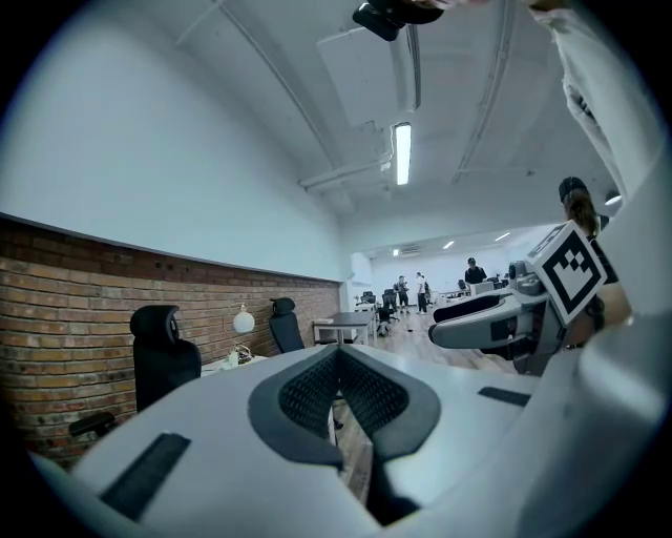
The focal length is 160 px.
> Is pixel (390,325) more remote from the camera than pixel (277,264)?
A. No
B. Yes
B. Yes
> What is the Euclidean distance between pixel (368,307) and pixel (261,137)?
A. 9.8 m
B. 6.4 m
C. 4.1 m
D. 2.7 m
C. 4.1 m
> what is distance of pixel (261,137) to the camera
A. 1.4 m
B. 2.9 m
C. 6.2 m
A. 1.4 m
